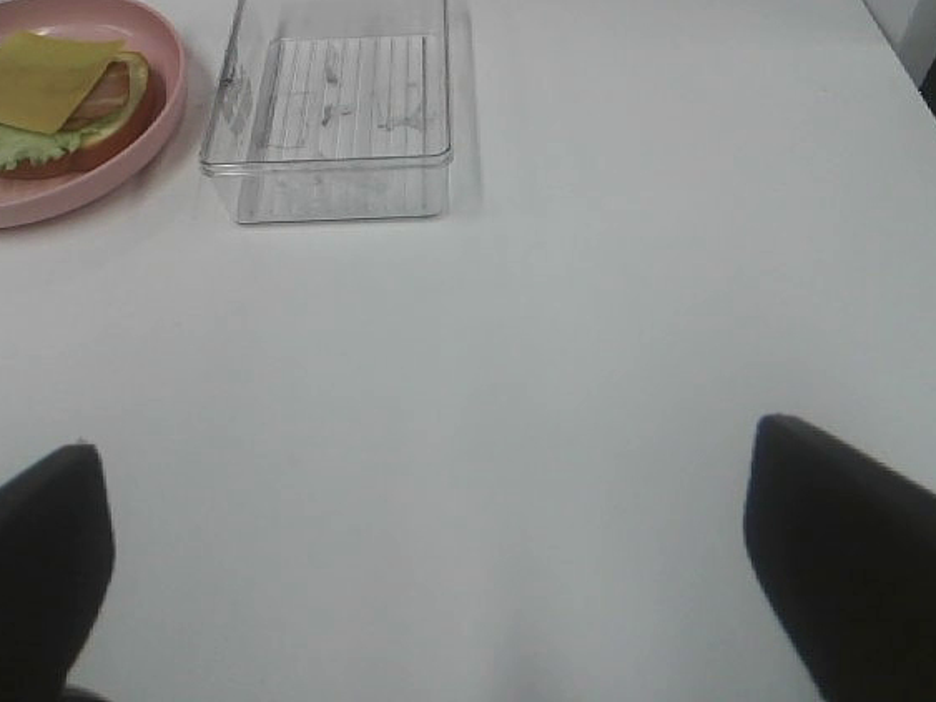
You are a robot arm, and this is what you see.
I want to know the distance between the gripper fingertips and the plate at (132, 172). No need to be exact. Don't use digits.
thirty-nine centimetres
